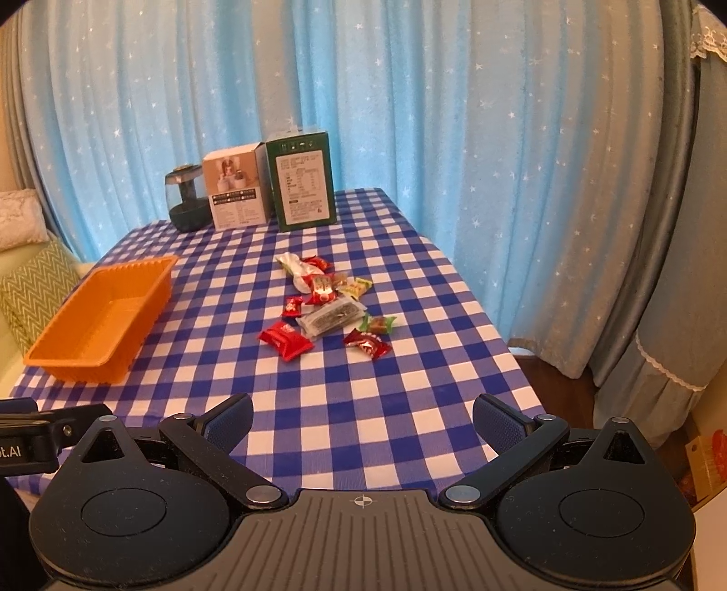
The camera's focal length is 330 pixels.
**Which is nearer to us in this shot, the point at (441, 62) or the point at (181, 328)?**
The point at (181, 328)

**Tell me if the point at (237, 149) is nearer to the camera than 2 m. Answer yes or no.**
Yes

**How far would I have to move to get from the point at (387, 235) to the point at (237, 149) in a straight line?**
About 0.408 m

**Please report the distance between the lens and the point at (624, 130).**
About 0.690 m

**Estimate depth: the point at (293, 144).**
About 0.599 m

**What's the depth of the point at (343, 219) in this frame?**
About 0.737 m

